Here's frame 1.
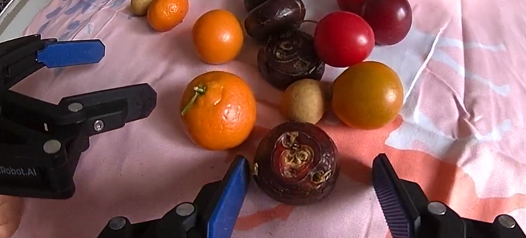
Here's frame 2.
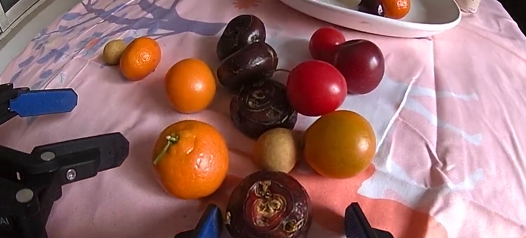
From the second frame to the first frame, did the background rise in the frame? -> Yes
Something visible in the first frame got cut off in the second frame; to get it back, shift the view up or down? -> Down
